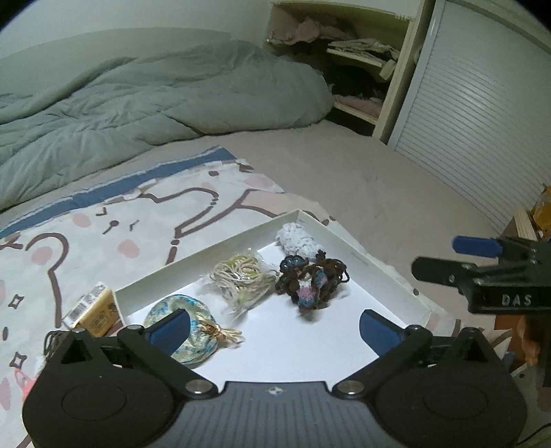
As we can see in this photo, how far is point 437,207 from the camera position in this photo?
0.70 meters

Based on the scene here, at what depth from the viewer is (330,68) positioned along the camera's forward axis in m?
1.13

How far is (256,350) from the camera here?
0.943 feet

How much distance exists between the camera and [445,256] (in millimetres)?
525

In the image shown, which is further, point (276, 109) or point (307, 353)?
point (276, 109)

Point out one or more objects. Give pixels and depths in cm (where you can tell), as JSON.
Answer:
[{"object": "slatted door", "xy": [482, 121]}, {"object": "shallow white tray", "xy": [207, 257], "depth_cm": 33.7}, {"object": "pale knitted roll", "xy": [298, 240], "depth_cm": 38.4}, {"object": "small yellow box", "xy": [96, 310], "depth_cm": 23.7}, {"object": "blue-patterned fabric ring", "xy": [203, 331]}]

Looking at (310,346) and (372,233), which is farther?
(372,233)

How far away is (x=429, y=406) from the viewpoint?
0.05 meters

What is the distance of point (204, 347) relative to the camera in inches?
10.05

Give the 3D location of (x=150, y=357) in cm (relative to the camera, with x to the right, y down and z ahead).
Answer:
(-4.1, 3.4, 7.2)

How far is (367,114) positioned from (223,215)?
37.06 inches

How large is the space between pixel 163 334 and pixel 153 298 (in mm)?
221

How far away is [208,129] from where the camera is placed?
718mm

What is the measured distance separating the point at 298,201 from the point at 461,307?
0.39 meters

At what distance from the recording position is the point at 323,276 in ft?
1.04

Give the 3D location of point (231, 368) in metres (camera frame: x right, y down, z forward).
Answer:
(-0.050, 0.130, 0.266)

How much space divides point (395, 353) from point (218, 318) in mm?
260

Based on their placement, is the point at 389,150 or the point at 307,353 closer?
the point at 307,353
